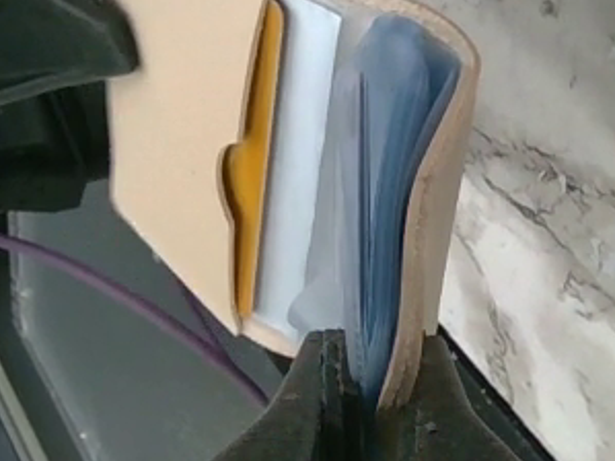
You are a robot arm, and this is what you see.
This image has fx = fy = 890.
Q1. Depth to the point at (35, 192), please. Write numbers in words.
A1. four hundred seventy-five millimetres

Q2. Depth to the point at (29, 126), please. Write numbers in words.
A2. four hundred fifty-one millimetres

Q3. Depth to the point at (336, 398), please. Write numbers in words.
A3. one hundred ten millimetres

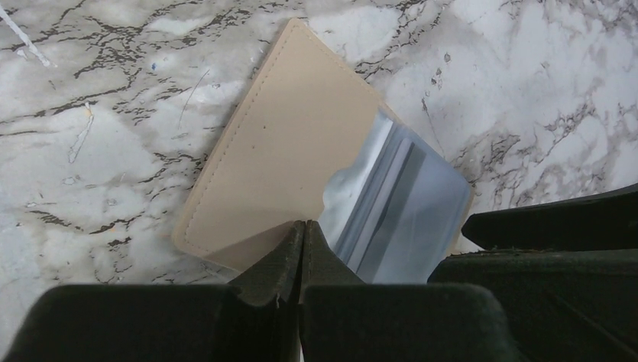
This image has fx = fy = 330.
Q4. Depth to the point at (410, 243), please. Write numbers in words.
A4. one hundred ninety-six millimetres

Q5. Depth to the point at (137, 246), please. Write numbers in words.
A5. one hundred nineteen millimetres

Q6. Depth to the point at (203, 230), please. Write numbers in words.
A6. one hundred twenty-nine millimetres

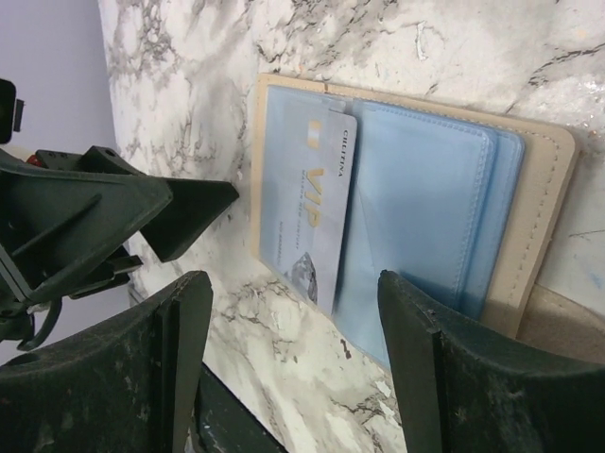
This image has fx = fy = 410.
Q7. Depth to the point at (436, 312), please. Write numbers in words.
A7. ninety-nine millimetres

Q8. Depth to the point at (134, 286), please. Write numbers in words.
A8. six hundred eighty-nine millimetres

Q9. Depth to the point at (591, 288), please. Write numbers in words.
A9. ninety-eight millimetres

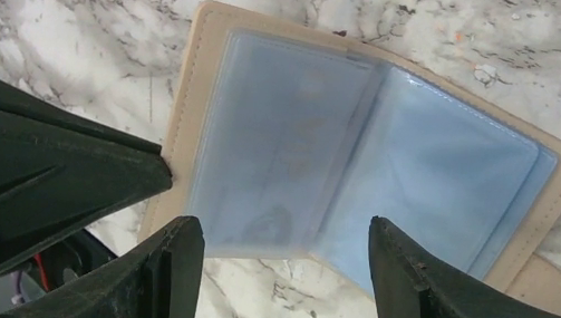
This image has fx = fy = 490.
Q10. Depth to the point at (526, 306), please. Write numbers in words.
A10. seventy-seven millimetres

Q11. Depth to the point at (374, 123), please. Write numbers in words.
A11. two hundred millimetres

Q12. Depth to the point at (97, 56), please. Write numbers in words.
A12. three hundred twenty-four millimetres

